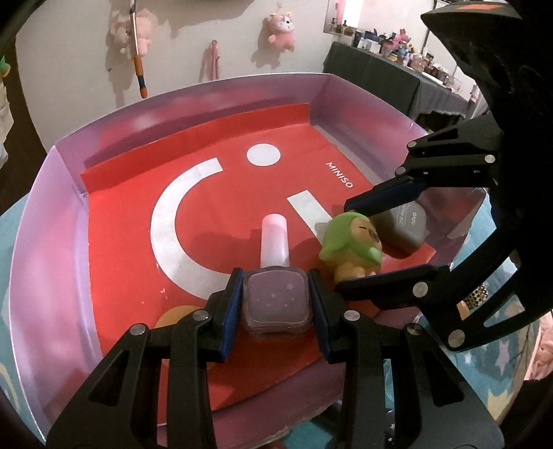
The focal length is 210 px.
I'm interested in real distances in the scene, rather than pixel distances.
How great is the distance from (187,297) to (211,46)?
1146 mm

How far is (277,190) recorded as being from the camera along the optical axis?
6.84 inches

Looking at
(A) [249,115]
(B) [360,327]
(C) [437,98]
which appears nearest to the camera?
(B) [360,327]

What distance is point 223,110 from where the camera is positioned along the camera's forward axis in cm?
18.3

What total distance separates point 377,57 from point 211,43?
2.952ft

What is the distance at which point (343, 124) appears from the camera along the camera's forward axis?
0.758 feet

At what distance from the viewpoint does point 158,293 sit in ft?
0.37

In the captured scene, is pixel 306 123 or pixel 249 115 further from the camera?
pixel 306 123

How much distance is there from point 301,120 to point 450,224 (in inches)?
7.72

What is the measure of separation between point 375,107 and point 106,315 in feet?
0.96

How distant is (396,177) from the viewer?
0.12 meters

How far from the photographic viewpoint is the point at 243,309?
0.10 meters

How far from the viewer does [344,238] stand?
112 millimetres

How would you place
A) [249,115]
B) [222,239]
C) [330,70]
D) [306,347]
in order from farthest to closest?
[330,70], [249,115], [222,239], [306,347]

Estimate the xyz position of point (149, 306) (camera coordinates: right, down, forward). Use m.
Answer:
(-0.078, 0.053, 0.108)

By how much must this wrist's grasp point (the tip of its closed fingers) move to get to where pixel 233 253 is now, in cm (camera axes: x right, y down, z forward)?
(-2.7, -1.3, 0.7)

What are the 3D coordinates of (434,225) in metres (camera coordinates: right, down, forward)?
(0.159, 0.005, 0.168)

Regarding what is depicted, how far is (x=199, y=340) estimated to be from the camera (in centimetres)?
6.5

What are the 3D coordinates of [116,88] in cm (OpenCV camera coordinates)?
(-76.8, -64.3, 66.7)

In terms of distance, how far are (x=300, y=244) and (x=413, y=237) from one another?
0.283ft

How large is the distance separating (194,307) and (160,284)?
38 mm

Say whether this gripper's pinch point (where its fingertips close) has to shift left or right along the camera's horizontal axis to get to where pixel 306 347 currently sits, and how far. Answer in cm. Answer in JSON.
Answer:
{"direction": "right", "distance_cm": 1.8}

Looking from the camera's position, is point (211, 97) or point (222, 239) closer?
point (222, 239)

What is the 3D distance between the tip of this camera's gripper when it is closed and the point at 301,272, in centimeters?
2.7

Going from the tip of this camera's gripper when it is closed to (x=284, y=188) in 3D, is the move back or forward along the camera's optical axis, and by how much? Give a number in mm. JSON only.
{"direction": "forward", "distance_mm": 45}

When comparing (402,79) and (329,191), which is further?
(402,79)

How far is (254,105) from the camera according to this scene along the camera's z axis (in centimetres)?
19.7
